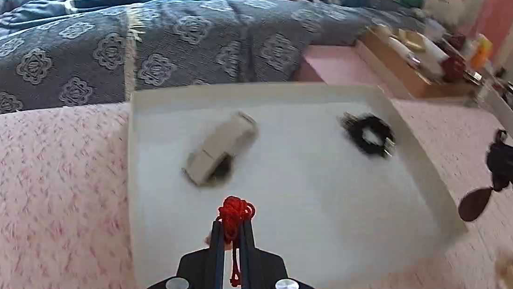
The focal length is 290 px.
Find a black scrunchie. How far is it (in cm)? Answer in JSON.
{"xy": [368, 137], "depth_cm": 33.8}
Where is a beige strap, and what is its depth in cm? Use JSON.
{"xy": [222, 151], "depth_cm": 25.6}
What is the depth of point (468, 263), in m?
0.238
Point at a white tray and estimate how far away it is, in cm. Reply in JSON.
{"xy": [425, 160], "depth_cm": 29.2}
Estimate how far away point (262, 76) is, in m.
0.647
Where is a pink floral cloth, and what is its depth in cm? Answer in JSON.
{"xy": [35, 207], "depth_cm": 23.3}
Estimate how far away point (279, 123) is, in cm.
33.3
